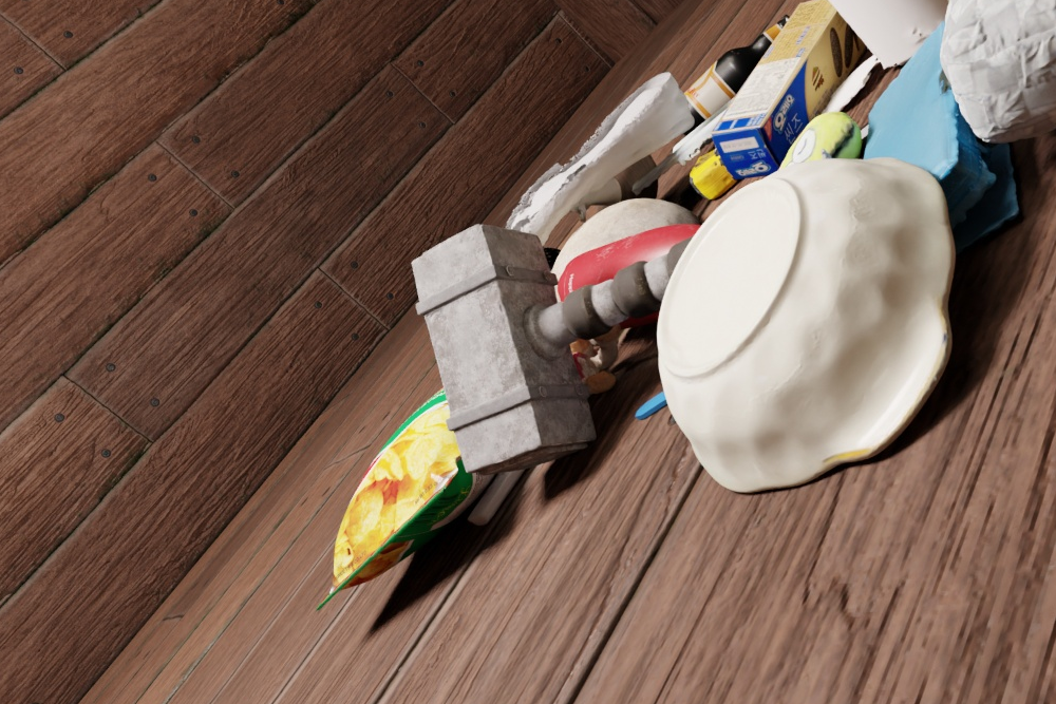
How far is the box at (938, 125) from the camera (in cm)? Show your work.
Opposite edges: (902, 66), (992, 232)
Physical size ≈ 11.2 cm
Apparent size = √((992 - 902)² + (232 - 66)²) = 189 px
Focal length ≈ 970 px
Distance from the camera = focal length · physical size / apparent size = 970 · 11.2 / 189 = 57.5 cm
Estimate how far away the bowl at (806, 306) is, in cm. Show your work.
Opposite edges: (808, 161), (808, 483)
Physical size ≈ 16.4 cm
Apparent size = 483 - 161 = 322 px
Distance from the camera = focal length · physical size / apparent size = 970 · 16.4 / 322 = 49.4 cm
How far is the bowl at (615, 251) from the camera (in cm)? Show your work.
Opposite edges: (552, 271), (687, 209)
Physical size ≈ 14.6 cm
Apparent size = √((687 - 552)² + (271 - 209)²) = 149 px
Distance from the camera = focal length · physical size / apparent size = 970 · 14.6 / 149 = 95.0 cm
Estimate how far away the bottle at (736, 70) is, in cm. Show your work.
Opposite edges: (692, 109), (788, 18)
Physical size ≈ 16.3 cm
Apparent size = √((788 - 692)² + (109 - 18)²) = 132 px
Distance from the camera = focal length · physical size / apparent size = 970 · 16.3 / 132 = 119.8 cm
